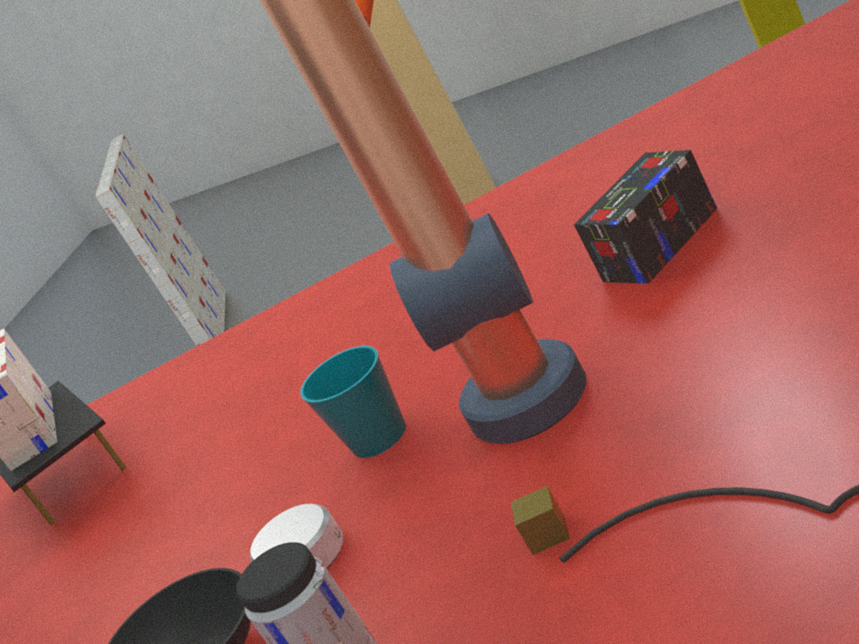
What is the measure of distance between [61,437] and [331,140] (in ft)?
11.37

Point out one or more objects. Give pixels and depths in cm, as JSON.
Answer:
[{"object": "box", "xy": [646, 217], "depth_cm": 144.3}]

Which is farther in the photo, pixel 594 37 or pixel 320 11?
pixel 594 37

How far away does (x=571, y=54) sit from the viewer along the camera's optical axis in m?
4.56

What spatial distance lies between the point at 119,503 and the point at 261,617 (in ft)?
1.91

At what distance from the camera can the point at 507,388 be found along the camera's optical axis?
1319 mm

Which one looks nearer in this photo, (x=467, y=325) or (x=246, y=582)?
(x=246, y=582)

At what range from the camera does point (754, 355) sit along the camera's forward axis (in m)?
1.25

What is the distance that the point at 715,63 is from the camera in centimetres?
397.4

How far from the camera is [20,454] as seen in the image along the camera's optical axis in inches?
64.65

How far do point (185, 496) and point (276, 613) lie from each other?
503 millimetres

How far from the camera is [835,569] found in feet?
3.25

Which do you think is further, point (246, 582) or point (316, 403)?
point (316, 403)

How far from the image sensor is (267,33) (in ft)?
15.92

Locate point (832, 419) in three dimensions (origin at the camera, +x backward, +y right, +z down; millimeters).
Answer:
(-1128, 319, 77)

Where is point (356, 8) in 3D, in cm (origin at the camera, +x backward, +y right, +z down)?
(-120.8, -6.2, -26.5)

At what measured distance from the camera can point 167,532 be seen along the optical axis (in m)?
1.51

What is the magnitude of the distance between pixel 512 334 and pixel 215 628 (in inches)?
15.02
